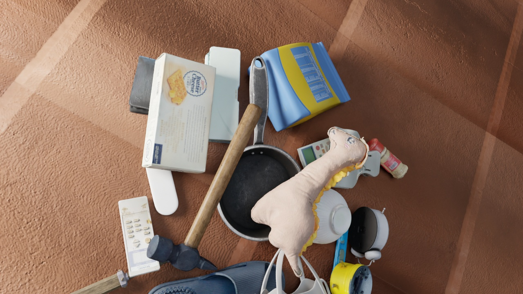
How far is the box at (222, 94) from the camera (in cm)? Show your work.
Opposite edges: (222, 47), (222, 142)
True size ~ 19.6 cm
Apparent size = 142 - 47 = 95 px
Focal length ~ 370 px
Distance = focal length * true size / apparent size = 370 * 19.6 / 95 = 76.3 cm
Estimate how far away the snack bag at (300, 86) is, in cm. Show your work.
Opposite edges: (267, 116), (342, 81)
True size ~ 17.9 cm
Apparent size = sqrt((342 - 267)**2 + (116 - 81)**2) = 83 px
Distance = focal length * true size / apparent size = 370 * 17.9 / 83 = 79.8 cm
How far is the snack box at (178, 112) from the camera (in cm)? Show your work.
Opposite edges: (186, 59), (172, 171)
True size ~ 21.1 cm
Apparent size = sqrt((186 - 172)**2 + (171 - 59)**2) = 113 px
Distance = focal length * true size / apparent size = 370 * 21.1 / 113 = 69.1 cm
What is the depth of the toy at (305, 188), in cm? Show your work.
Opposite edges: (362, 138), (290, 266)
True size ~ 27.7 cm
Apparent size = sqrt((362 - 290)**2 + (266 - 138)**2) = 147 px
Distance = focal length * true size / apparent size = 370 * 27.7 / 147 = 69.7 cm
